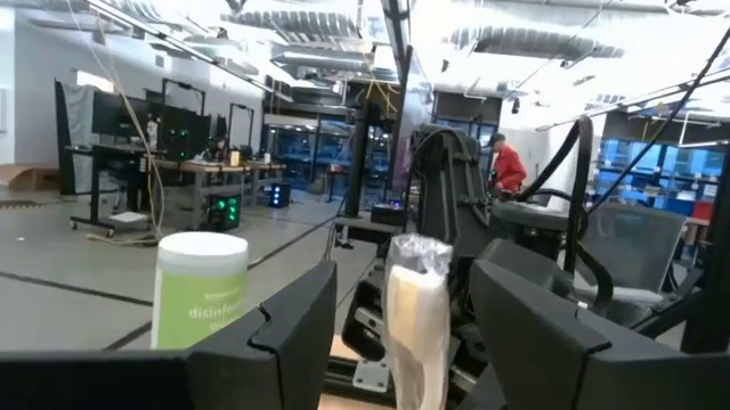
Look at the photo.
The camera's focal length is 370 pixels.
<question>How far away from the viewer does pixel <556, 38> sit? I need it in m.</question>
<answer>3.754</answer>
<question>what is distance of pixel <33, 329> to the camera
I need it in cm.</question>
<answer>203.9</answer>
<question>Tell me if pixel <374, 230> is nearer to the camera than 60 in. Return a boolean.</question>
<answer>True</answer>
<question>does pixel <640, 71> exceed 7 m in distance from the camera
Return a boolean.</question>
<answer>False</answer>
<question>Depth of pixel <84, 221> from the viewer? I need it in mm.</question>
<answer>3806</answer>
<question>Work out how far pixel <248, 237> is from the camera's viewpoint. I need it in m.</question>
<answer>4.424</answer>
